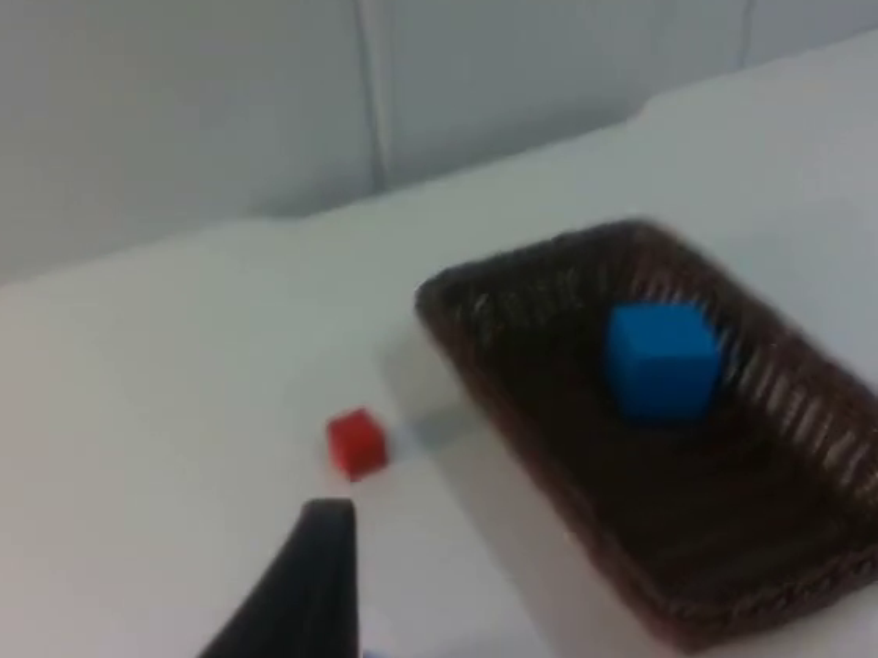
If the image were flipped horizontally, which would be further left, the red block at column 355, row 438 or the small blue cube at column 663, row 358?
Answer:
the small blue cube
Trimming the image from the top edge downward, which of the basket weave or the small blue cube at column 663, row 358 stays visible longer?
Answer:
the basket weave
If the arm picks up objects in order from the right of the image to the left, which does it grab first, the basket weave or the red block at column 355, row 438?
Answer:
the basket weave
If the length of the small blue cube at column 663, row 358 is found by multiplying the length of the red block at column 355, row 438 by some factor, would a factor smaller than 1 be wrong?
Answer:
yes
Which would take fewer copies to span the length of a table: the red block at column 355, row 438 or the small blue cube at column 663, row 358?
Answer:
the small blue cube
Sorting the image centre and the small blue cube at column 663, row 358 by x descending, which comes first, the object or the centre?
Answer:
the object
